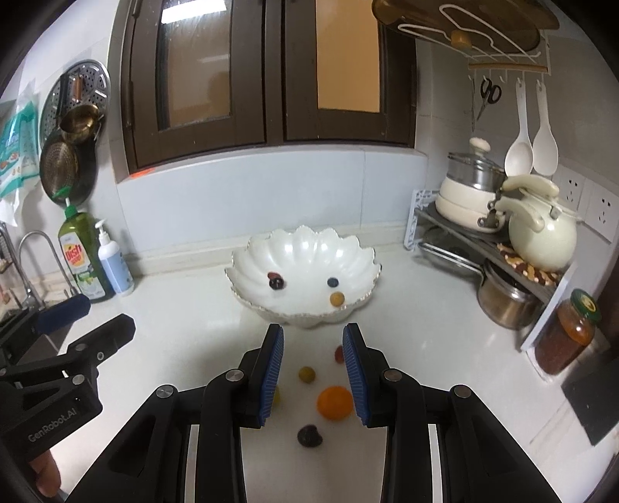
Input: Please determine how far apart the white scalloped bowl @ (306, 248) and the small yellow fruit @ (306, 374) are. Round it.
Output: Approx. 31 centimetres
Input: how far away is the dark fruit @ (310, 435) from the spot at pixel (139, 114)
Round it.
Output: Approx. 72 centimetres
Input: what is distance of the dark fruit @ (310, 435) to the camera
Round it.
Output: Approx. 22 centimetres
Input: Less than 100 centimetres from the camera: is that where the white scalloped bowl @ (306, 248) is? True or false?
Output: True
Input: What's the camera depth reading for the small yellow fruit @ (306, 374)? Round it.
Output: Approx. 30 centimetres
